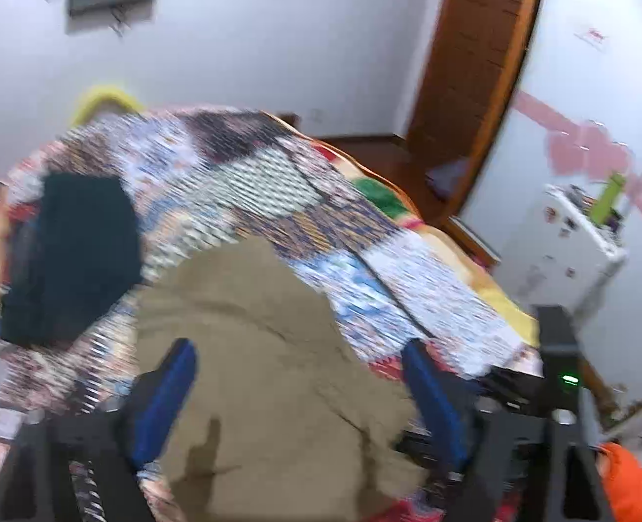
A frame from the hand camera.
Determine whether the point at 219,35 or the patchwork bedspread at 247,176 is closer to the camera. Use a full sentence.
Comparing the point at 219,35 with the patchwork bedspread at 247,176, the nearer to the camera is the patchwork bedspread at 247,176.

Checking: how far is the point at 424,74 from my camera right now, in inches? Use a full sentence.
The camera is separated from the point at 424,74 by 75 inches.

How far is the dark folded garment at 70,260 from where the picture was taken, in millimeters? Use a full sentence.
In this image, the depth of the dark folded garment at 70,260 is roughly 333 millimeters.

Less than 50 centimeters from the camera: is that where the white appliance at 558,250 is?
No.

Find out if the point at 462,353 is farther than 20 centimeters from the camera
Yes.

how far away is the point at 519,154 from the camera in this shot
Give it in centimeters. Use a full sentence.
In this image, the depth of the point at 519,154 is roughly 108 centimeters.

